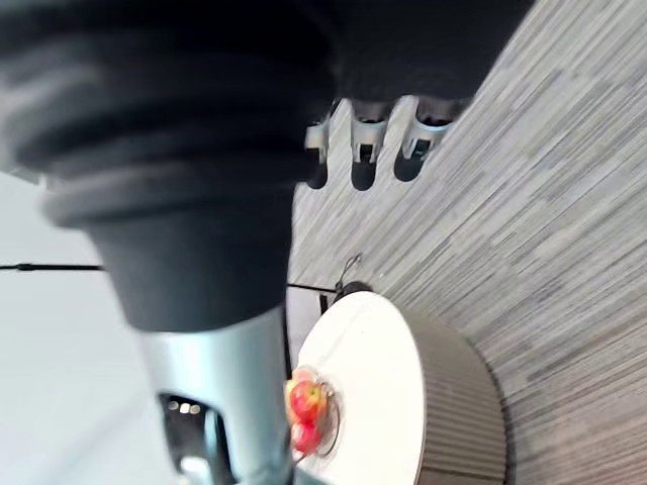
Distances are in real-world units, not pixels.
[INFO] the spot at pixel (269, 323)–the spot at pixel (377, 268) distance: 103cm
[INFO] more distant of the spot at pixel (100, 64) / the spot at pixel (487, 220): The spot at pixel (487, 220)
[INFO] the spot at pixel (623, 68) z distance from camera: 61cm
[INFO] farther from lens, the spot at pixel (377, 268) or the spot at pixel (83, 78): The spot at pixel (377, 268)
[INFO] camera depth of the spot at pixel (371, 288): 115cm
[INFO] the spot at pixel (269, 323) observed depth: 16cm
